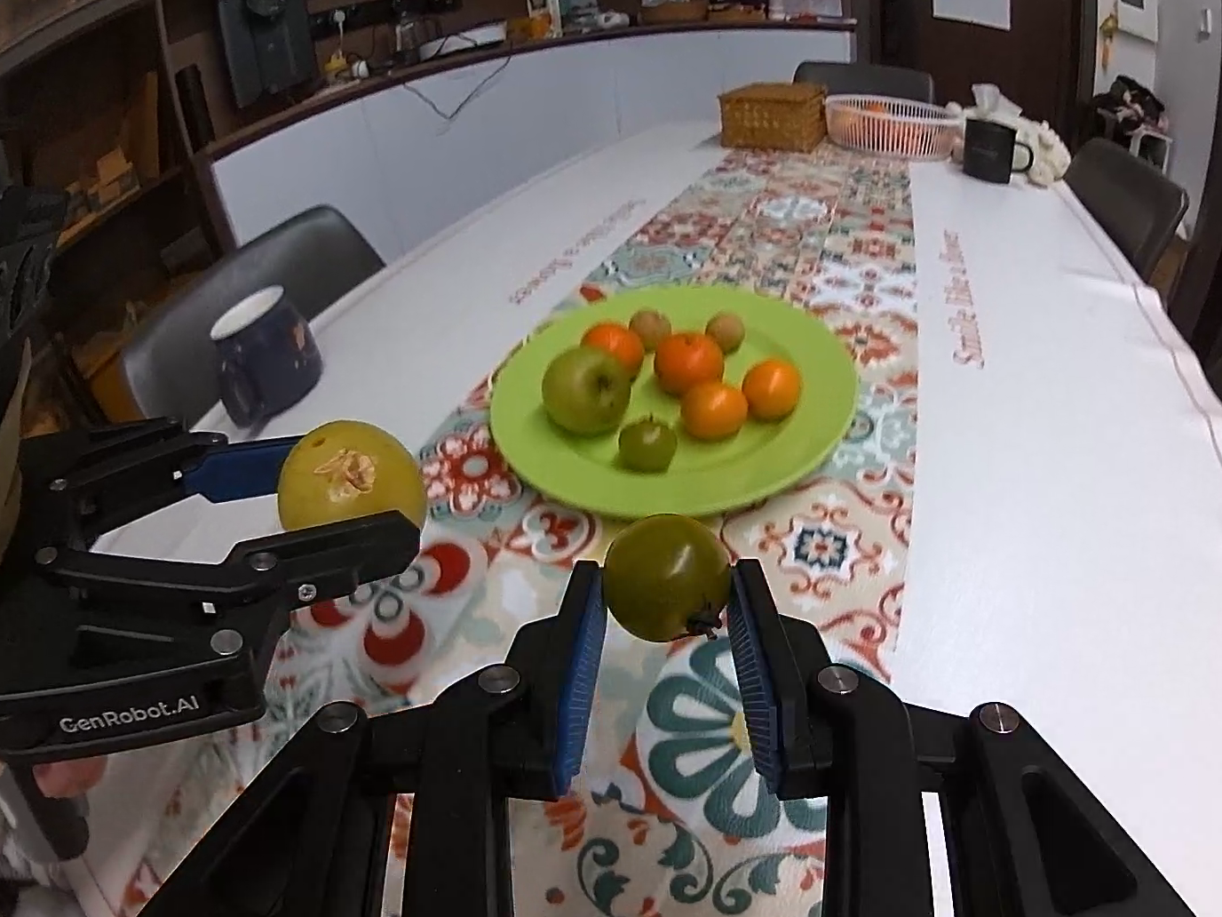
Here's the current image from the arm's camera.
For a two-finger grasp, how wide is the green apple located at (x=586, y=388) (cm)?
4.8 centimeters

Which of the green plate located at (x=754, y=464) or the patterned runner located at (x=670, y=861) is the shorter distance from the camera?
the patterned runner

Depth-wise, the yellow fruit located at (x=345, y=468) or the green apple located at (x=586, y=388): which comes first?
the yellow fruit

